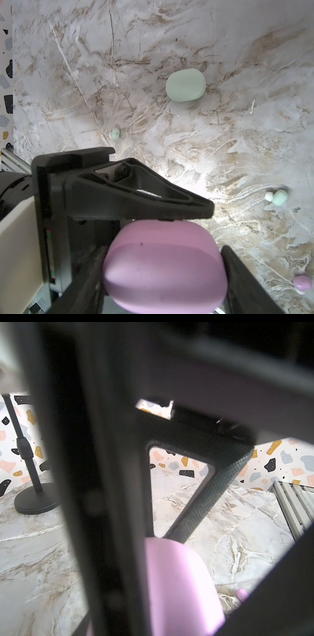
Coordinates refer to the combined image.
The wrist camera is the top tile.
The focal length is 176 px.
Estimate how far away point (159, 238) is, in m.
0.08
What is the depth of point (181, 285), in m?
0.08
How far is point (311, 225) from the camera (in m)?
0.24
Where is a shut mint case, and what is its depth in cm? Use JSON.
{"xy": [185, 85], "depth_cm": 25.7}
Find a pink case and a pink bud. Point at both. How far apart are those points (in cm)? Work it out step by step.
Pink case: pixel (164, 263), depth ≈ 7.7 cm
Pink bud: pixel (302, 283), depth ≈ 24.3 cm
Gap in the image plane ≈ 22.7 cm
Depth gap = 24.3 − 7.7 = 16.6 cm
Total distance = √(gap in the image plane² + depth gap²) = √(22.7² + 16.6²) = 28.1 cm
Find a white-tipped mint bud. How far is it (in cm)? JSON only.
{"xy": [277, 197], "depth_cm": 23.8}
